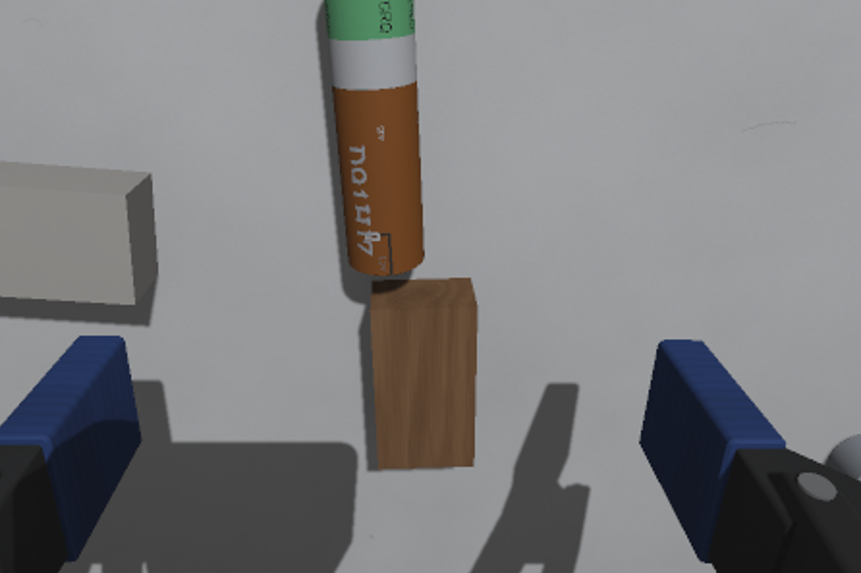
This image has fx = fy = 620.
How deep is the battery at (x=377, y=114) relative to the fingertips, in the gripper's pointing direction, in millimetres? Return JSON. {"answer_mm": 20}
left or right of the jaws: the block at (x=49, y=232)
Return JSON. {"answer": "left"}
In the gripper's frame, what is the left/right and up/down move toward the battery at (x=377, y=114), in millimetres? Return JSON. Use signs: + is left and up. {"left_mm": 3, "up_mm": 53}
